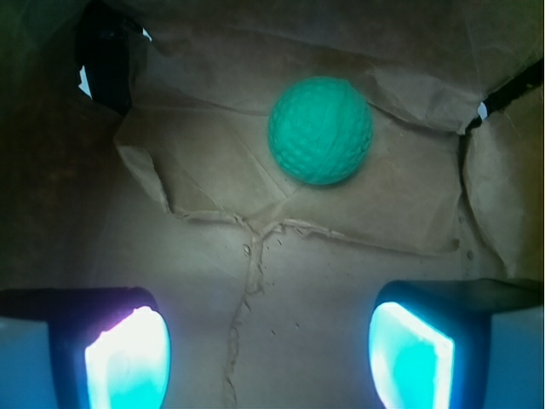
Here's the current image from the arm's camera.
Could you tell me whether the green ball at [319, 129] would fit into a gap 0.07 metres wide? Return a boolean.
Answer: true
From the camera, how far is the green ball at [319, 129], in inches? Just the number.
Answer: 3.7
